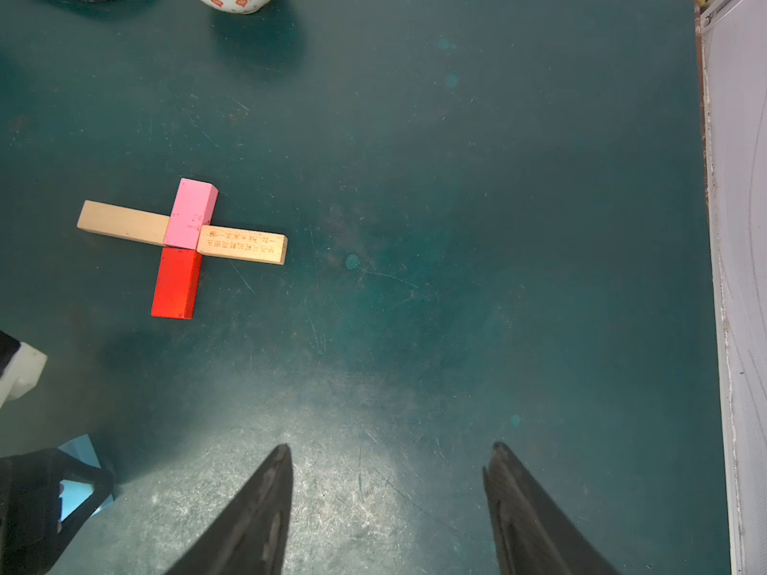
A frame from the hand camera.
Prompt: How far should the jaws open to grab the pink block at (195, 202) (cm)? Number only.
Response: 3

Prompt: Next: overall length of the pink block at (195, 202). In cm, please. Number only.
Response: 6

Prompt: What does the red block at (179, 268) measure across (cm)? Number only.
Response: 3

Prompt: How far would I have to move to get from the pink block at (195, 202) to the red block at (179, 268) in a straight line (cm)? Number only.
Response: 6

Prompt: Find the distance between the red block at (179, 268) and the camera. In cm, please. Number only.
Response: 30

